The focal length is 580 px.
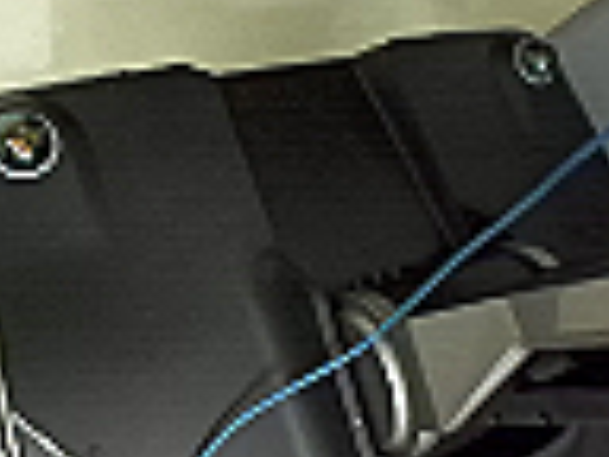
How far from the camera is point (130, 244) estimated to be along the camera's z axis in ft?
1.423

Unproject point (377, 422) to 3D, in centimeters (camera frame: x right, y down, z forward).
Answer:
(4.9, 13.0, 38.6)

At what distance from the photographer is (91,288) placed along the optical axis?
416mm

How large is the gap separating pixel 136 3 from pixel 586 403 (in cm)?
75.4

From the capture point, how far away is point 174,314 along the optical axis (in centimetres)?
42.6

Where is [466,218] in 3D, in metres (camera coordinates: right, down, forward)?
(0.153, -0.009, 0.554)

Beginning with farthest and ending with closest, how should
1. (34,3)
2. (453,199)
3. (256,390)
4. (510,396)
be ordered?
1. (34,3)
2. (453,199)
3. (256,390)
4. (510,396)

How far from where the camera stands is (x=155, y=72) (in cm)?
48.8

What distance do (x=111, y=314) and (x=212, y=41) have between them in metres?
0.543

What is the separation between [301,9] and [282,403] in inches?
26.91

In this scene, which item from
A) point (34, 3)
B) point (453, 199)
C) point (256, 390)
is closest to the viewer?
point (256, 390)

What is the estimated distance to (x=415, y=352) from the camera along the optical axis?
35.5 cm

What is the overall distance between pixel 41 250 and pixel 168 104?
15.9 cm

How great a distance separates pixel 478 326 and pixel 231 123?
27.5 centimetres

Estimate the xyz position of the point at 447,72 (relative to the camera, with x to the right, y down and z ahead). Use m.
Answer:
(0.148, -0.161, 0.613)

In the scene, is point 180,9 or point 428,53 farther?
point 180,9

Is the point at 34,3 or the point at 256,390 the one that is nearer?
the point at 256,390

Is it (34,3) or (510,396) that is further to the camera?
(34,3)

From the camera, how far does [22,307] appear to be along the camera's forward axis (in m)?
0.398

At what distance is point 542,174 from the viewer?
24.13 inches

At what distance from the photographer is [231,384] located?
41.8 cm

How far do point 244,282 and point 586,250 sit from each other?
1.207ft

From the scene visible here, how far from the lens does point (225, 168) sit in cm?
47.8
